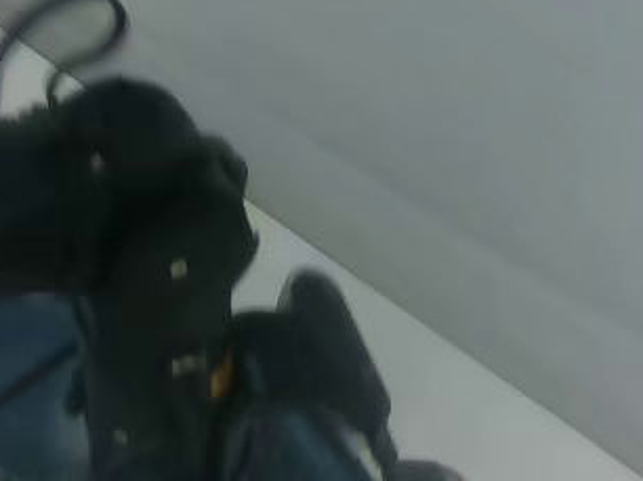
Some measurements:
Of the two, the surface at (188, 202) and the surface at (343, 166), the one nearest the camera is the surface at (188, 202).
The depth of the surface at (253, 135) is 96.4 centimeters.
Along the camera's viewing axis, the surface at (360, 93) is 85.8 centimeters out.
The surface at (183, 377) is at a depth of 46.4 centimeters.
